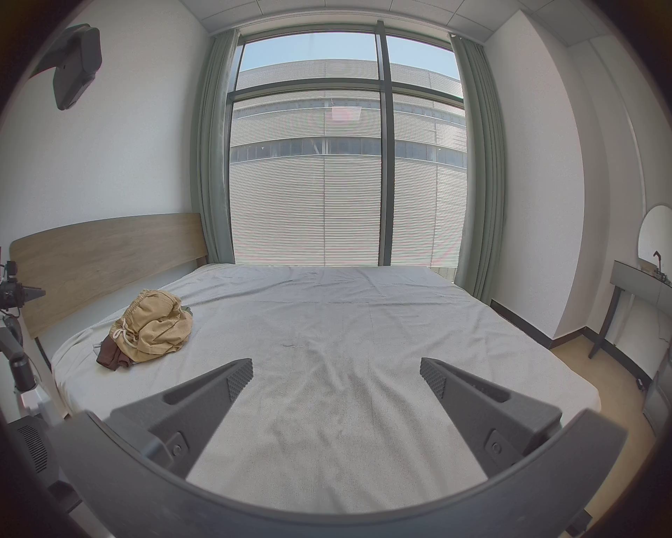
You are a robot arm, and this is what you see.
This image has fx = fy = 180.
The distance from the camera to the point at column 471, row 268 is 4.5 ft.
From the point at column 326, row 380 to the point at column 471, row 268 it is 5.2 ft.
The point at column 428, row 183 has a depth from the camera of 4.4 ft.
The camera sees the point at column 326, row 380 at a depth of 1.3 ft.
